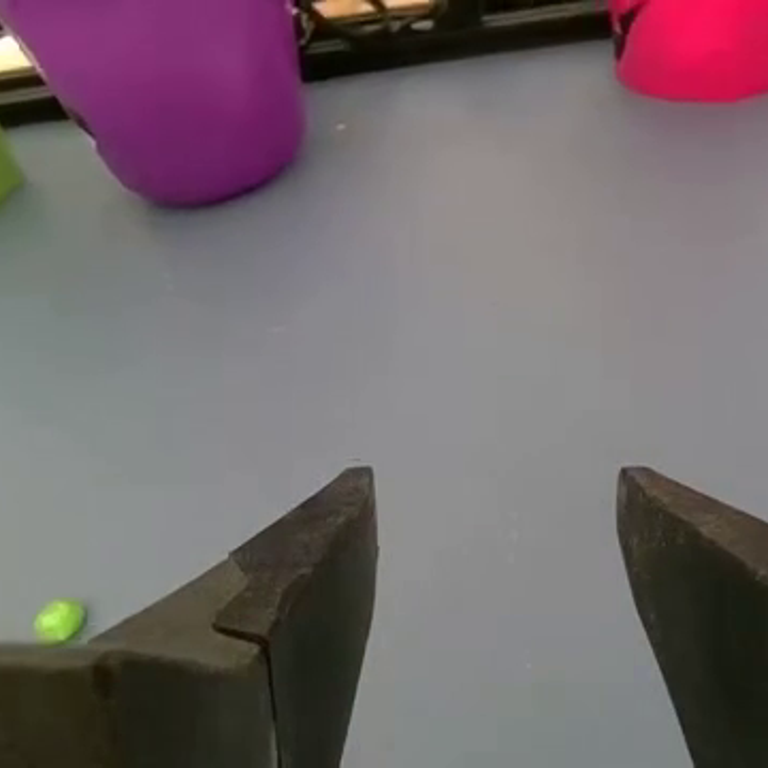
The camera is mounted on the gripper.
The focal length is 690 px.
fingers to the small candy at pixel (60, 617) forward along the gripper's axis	8.1 centimetres
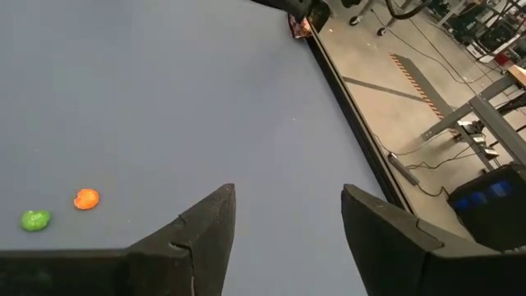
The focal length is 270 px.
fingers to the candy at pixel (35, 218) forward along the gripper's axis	5.5 centimetres
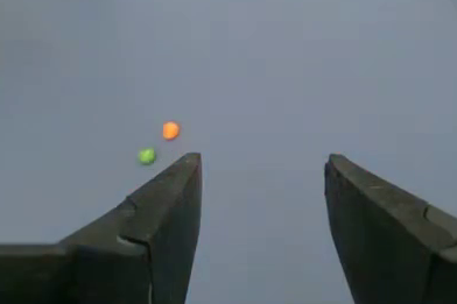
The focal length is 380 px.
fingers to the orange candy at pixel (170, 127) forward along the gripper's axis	22.5 centimetres
